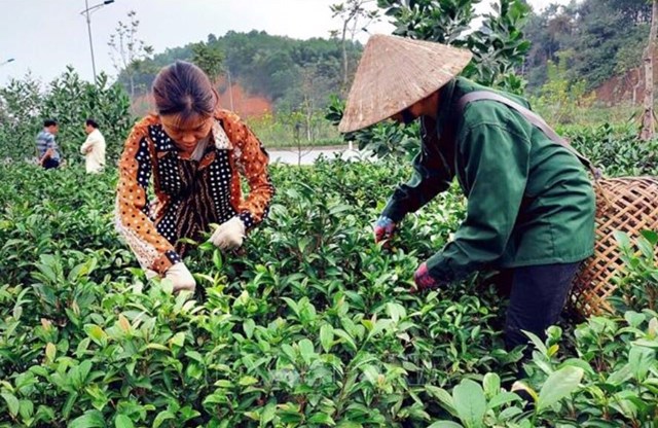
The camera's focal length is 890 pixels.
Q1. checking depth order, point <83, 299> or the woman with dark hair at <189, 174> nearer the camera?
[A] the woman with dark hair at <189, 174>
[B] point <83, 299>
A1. B

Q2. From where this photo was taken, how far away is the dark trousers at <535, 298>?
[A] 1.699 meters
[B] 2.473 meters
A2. B

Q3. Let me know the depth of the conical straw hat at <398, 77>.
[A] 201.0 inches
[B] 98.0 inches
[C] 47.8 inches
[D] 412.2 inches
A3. B

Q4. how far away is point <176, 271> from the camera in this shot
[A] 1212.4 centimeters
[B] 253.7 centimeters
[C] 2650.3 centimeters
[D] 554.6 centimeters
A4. B

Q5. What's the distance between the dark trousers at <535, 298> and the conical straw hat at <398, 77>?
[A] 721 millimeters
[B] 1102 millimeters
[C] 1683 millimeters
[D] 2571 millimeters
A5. A

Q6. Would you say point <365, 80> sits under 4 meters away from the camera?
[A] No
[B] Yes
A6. B

